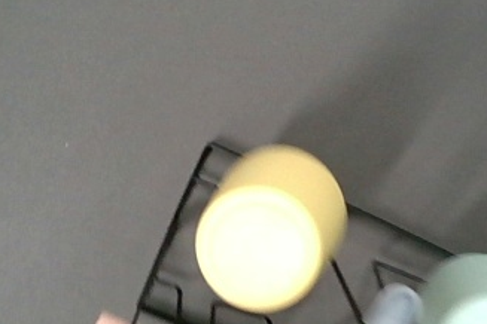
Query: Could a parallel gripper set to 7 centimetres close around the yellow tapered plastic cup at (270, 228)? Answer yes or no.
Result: yes
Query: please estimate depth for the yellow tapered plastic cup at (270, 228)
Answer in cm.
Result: About 25.2 centimetres from the camera.
